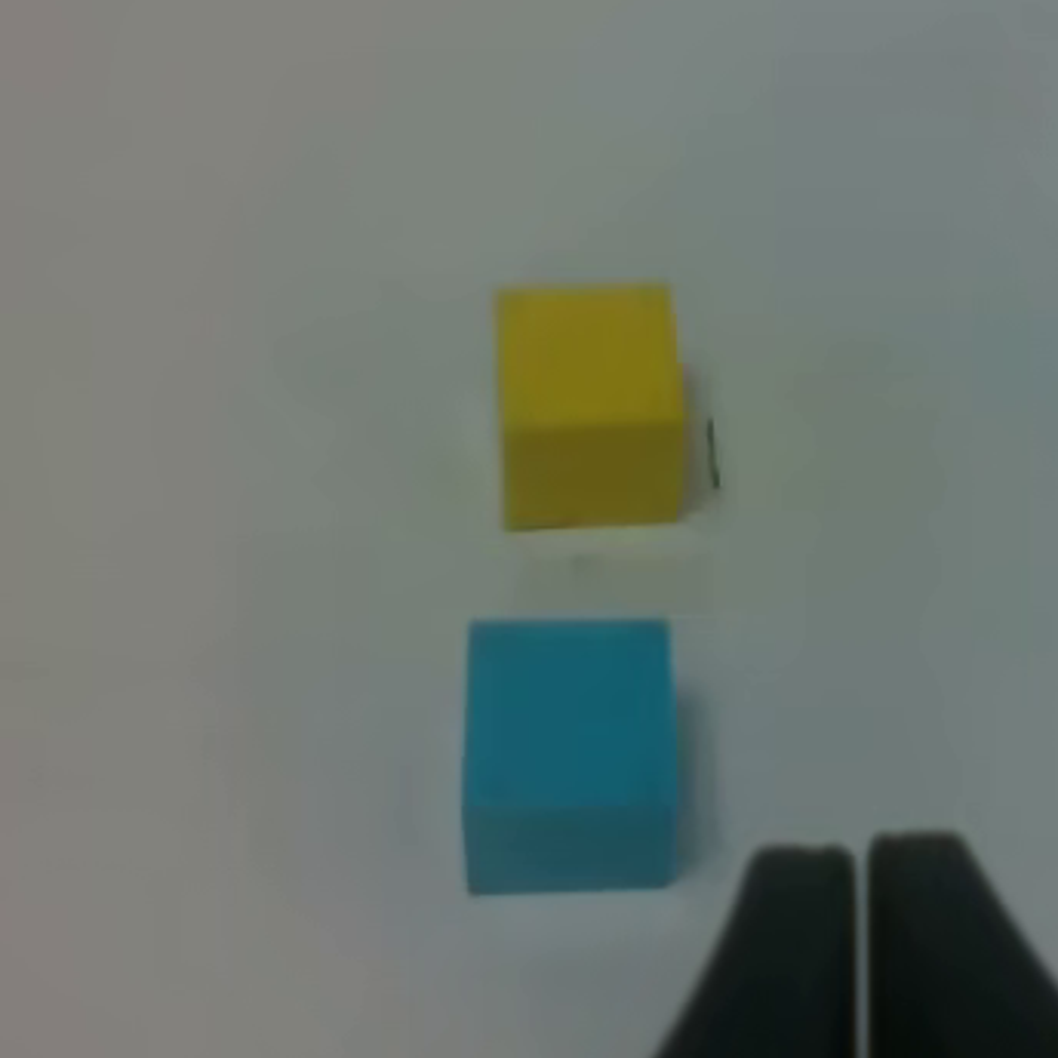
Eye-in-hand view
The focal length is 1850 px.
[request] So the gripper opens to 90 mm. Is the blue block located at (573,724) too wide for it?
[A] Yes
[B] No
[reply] B
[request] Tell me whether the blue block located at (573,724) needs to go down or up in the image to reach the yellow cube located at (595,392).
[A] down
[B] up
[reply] B
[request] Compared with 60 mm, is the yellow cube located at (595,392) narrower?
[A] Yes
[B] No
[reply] A
